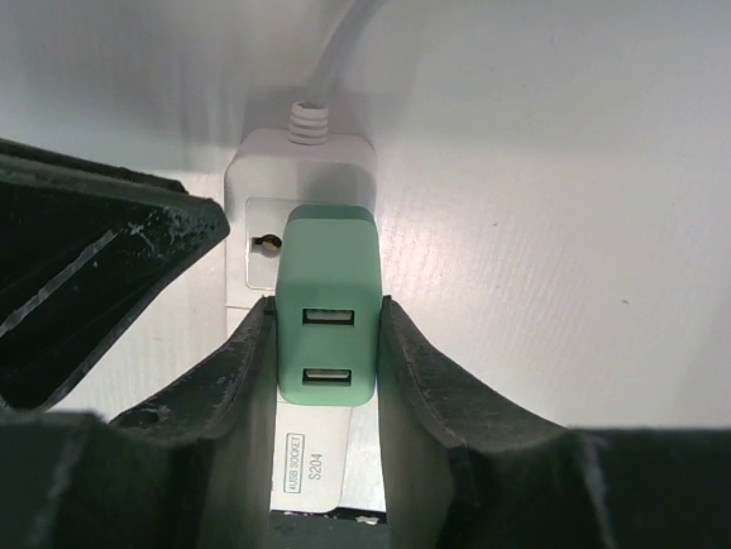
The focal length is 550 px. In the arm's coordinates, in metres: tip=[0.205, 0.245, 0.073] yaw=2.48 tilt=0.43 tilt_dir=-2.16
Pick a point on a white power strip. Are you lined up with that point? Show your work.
White power strip: at (285, 175)
Spot straight below the gripper: (330, 307)
Offset right in the picture ≈ -0.015 m
Offset up in the picture ≈ 0.026 m
Picture right, in the arm's axes = (cos(yaw), sin(yaw)) = (cos(2.48), sin(2.48)) = (-0.789, 0.614)
Picture up, in the arm's axes = (-sin(yaw), cos(yaw)) = (-0.614, -0.789)
Move = offset right * picture right + offset up * picture up = -0.015 * (-0.789, 0.614) + 0.026 * (-0.614, -0.789) = (-0.004, -0.030) m
Target = tip + move = (0.205, 0.245) + (-0.004, -0.030) = (0.201, 0.215) m
Length of the move = sqrt((-0.004)^2 + (-0.030)^2) = 0.030 m
Lined up (within 0.02 m)? 0.030 >= 0.02, so no
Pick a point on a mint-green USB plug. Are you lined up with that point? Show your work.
Mint-green USB plug: at (329, 289)
Spot straight below the gripper: (330, 307)
Offset right in the picture ≈ 0.001 m
Offset up in the picture ≈ 0.016 m
Picture right, in the arm's axes = (cos(yaw), sin(yaw)) = (cos(2.48), sin(2.48)) = (-0.789, 0.614)
Picture up, in the arm's axes = (-sin(yaw), cos(yaw)) = (-0.614, -0.789)
Move = offset right * picture right + offset up * picture up = 0.001 * (-0.789, 0.614) + 0.016 * (-0.614, -0.789) = (-0.011, -0.012) m
Target = tip + move = (0.205, 0.245) + (-0.011, -0.012) = (0.194, 0.233) m
Length of the move = sqrt((-0.011)^2 + (-0.012)^2) = 0.016 m
Lined up (within 0.02 m)? 0.016 < 0.02, so yes
